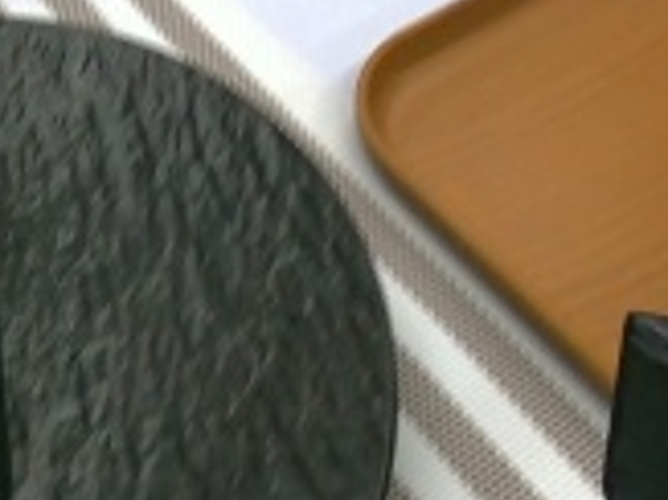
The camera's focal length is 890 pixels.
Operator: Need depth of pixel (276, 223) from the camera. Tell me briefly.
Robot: Close to 21.2 centimeters.
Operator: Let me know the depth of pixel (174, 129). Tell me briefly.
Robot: The camera is 22.7 centimeters from pixel (174, 129).
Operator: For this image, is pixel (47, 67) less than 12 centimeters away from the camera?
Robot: no
